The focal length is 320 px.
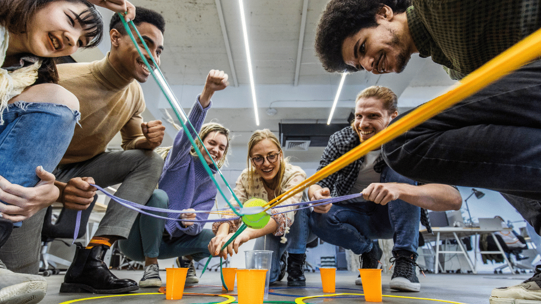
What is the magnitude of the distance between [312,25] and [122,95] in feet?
11.0

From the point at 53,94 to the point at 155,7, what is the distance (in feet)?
12.2

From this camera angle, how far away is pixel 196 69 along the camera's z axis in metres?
5.52

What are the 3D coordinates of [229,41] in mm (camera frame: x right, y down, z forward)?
(-604, -1608, 4752)

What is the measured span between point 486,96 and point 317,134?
5.84 meters

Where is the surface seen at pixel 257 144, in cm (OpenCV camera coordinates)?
(-8, -4, 189)

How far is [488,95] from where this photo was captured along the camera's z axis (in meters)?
0.73

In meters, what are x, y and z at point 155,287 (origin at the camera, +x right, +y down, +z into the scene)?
(-0.55, 0.65, 1.54)

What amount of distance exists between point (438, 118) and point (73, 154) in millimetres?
1480

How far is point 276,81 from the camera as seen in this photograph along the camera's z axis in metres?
6.03

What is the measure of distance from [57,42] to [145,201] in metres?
0.78

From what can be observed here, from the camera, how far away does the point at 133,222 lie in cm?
137

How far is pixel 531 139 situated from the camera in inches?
26.3

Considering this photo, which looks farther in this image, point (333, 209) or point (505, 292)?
point (333, 209)

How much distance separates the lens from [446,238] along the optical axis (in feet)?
17.5

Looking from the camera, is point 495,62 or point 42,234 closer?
point 495,62

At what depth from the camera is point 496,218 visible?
4966 mm

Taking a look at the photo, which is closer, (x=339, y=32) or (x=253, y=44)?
(x=339, y=32)

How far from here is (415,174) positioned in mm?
845

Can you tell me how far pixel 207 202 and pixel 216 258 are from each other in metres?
5.84

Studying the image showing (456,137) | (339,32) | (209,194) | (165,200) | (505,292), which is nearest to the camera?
(456,137)

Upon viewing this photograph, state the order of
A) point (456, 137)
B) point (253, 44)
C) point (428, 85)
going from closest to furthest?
1. point (456, 137)
2. point (253, 44)
3. point (428, 85)

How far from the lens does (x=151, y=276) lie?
1.57 m
